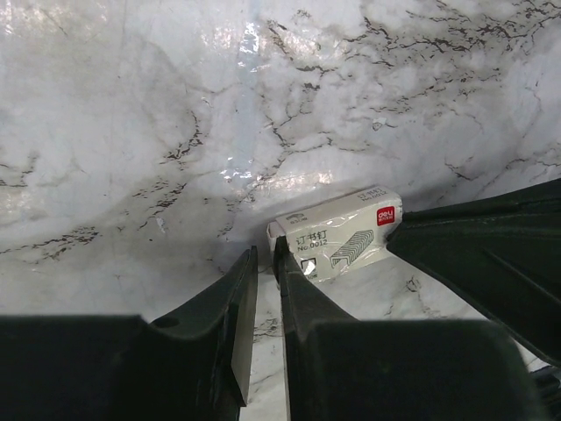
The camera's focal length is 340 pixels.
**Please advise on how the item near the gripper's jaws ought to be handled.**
Grip it gently across its narrow sides so that the wrapping is not crushed or torn.

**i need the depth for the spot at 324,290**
7.0 inches.

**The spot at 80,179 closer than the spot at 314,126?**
Yes.

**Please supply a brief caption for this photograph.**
Dark gripper beside a small wrapped block

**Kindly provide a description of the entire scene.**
A small, pale, wrapped block with printed markings and a red label rests on a white surface with dark, marble-like veining. Dark gripper jaws extend from the bottom edge toward it, and another dark, tapered shape reaches in from the right.

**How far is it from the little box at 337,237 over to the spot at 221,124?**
2.6 inches.

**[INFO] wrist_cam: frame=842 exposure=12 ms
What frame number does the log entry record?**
Frame 842

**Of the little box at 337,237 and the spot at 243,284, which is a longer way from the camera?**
The little box at 337,237.

